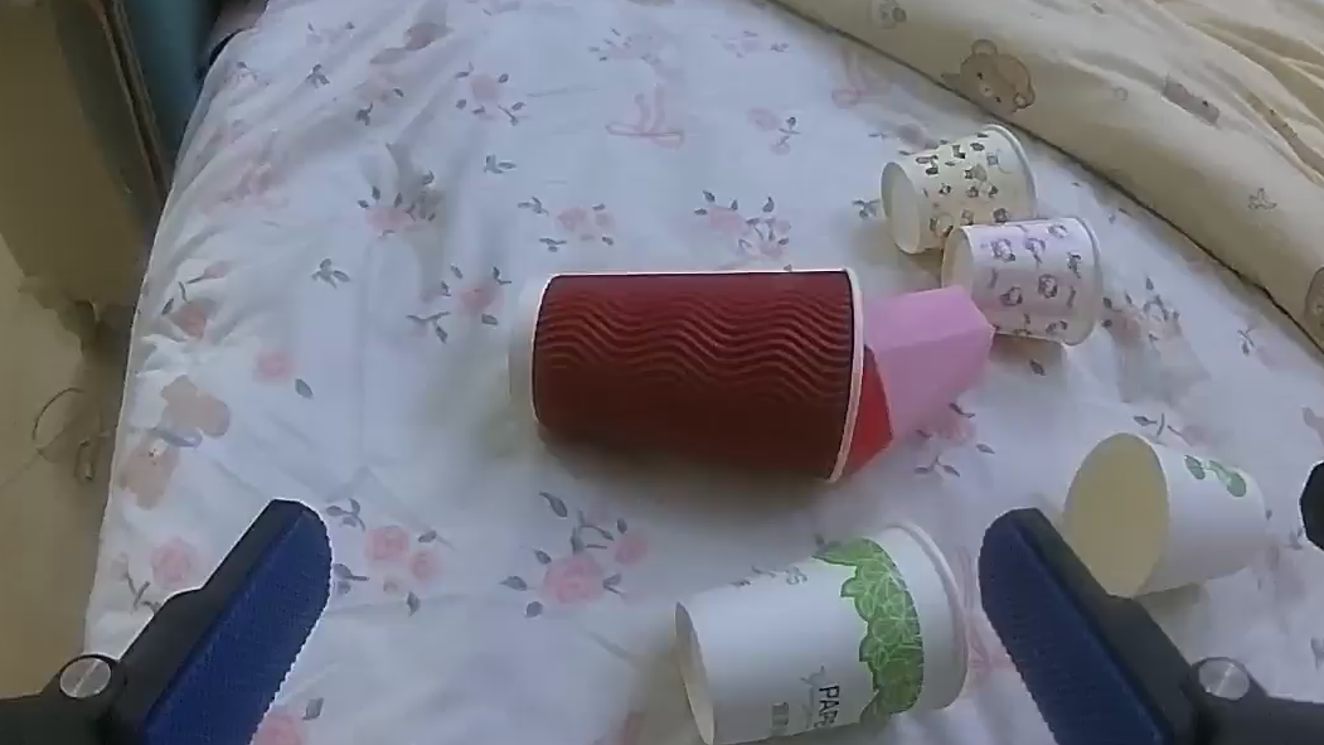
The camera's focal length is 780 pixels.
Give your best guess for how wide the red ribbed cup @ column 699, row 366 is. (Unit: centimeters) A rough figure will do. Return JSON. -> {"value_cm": 7}
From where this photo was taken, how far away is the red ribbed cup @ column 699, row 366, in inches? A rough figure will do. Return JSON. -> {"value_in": 11}
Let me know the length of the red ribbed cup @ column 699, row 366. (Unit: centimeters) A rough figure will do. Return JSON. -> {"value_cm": 12}
